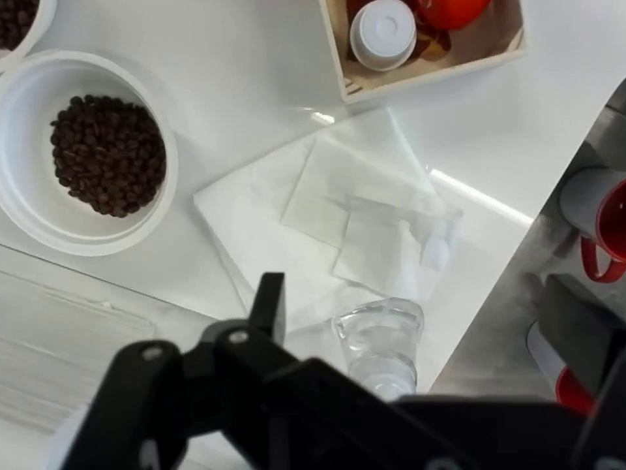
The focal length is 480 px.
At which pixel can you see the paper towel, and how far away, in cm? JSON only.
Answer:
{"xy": [257, 215], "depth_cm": 41.2}

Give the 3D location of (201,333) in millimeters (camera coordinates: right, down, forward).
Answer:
(-103, 91, 445)

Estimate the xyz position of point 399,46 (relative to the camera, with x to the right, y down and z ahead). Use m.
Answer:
(0.059, -0.128, 0.325)

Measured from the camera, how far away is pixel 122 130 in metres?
0.403

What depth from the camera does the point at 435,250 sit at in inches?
14.69

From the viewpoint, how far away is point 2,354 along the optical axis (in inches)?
14.49

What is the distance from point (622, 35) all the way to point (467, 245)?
0.197 metres

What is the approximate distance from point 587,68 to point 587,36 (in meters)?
0.023

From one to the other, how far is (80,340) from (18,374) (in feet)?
0.226

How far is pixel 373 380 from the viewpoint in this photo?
30.9 centimetres

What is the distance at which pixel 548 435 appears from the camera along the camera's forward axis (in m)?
0.086

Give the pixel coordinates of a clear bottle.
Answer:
[381,332]

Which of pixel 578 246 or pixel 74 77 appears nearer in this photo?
pixel 74 77

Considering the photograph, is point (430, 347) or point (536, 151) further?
point (430, 347)

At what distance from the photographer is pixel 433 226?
36.2 centimetres

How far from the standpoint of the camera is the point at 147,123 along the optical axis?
0.402 metres

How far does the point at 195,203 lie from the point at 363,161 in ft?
0.485

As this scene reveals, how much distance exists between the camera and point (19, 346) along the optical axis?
0.385 meters

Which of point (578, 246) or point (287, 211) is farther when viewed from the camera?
point (578, 246)
